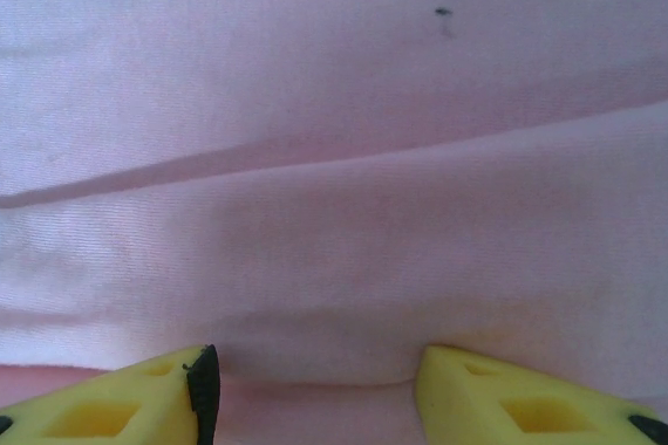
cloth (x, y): (318,143)
